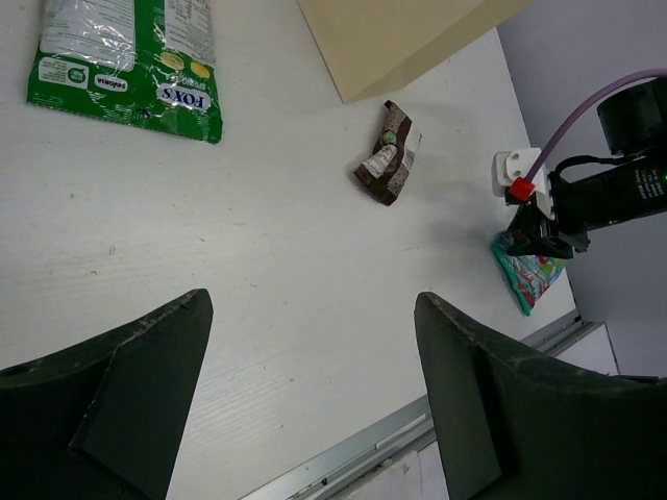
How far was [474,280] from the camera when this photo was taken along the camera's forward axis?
0.520 m

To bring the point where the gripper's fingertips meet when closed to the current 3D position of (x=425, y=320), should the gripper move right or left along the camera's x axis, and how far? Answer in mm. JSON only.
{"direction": "right", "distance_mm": 38}

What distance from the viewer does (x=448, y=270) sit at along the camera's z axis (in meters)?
0.494

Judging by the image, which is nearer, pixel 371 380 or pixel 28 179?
pixel 28 179

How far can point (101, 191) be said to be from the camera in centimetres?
29.2

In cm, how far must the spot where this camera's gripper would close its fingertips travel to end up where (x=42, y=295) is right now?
20.9

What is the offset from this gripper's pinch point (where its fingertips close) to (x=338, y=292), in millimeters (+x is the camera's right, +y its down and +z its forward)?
(17, 20, 246)

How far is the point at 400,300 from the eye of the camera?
1.442 feet

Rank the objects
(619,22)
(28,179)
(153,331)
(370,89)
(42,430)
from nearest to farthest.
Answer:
(42,430) → (153,331) → (28,179) → (370,89) → (619,22)

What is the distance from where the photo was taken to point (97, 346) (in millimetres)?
92

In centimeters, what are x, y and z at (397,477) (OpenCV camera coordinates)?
(6.9, 21.5, 39.1)

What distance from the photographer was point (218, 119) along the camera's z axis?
34.5cm

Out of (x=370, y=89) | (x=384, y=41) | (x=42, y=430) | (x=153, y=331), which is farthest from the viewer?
(x=370, y=89)

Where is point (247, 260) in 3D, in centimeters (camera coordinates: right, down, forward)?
(-6.6, 0.6, 34.7)

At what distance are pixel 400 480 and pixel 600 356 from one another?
471 millimetres

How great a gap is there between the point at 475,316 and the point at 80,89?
1.526ft

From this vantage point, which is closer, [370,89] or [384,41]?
[384,41]

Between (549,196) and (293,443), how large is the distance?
0.353 m

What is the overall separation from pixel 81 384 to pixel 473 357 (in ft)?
0.257

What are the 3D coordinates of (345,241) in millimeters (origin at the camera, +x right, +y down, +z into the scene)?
(20, -13, 412)

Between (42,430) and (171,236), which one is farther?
(171,236)

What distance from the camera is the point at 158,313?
0.116m

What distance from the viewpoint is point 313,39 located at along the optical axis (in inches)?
17.12

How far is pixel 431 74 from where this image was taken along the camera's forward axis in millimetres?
549

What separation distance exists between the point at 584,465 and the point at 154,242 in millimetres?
302

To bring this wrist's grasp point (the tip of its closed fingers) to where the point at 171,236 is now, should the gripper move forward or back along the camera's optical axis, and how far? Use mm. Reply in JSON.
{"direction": "forward", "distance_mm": 165}

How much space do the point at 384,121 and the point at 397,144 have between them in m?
0.050
